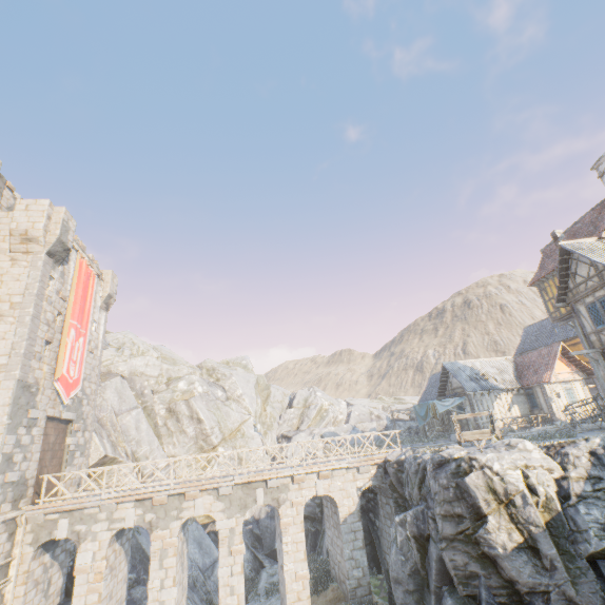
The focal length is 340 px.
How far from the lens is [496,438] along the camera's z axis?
12.8 m

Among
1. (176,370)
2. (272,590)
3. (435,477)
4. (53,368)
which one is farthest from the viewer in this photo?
(176,370)

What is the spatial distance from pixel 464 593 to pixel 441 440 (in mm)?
17985

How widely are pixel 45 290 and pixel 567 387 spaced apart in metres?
37.3

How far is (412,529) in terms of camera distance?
14.4 metres

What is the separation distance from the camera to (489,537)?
1079 centimetres

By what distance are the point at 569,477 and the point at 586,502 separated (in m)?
0.79

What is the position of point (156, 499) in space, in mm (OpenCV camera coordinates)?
(-6918, 9354, 16546)

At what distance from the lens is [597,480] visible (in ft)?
32.8

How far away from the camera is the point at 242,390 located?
130 feet

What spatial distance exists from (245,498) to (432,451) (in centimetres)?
966

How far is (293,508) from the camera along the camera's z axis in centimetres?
1745

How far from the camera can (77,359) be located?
824 inches

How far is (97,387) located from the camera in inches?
940

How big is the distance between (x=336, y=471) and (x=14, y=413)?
15.4 m

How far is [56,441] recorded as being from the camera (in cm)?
1902

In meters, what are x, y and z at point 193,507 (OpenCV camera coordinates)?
(-5.26, 9.95, 16.83)

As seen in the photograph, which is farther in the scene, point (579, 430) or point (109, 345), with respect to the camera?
point (109, 345)

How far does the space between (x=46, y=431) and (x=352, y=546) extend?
1675 cm

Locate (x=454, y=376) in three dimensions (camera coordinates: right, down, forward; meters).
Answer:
(13.57, 6.60, 29.74)

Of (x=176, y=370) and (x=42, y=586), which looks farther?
(x=176, y=370)

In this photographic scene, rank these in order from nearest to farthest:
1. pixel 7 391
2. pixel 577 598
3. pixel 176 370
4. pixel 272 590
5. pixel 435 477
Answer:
1. pixel 577 598
2. pixel 435 477
3. pixel 7 391
4. pixel 272 590
5. pixel 176 370
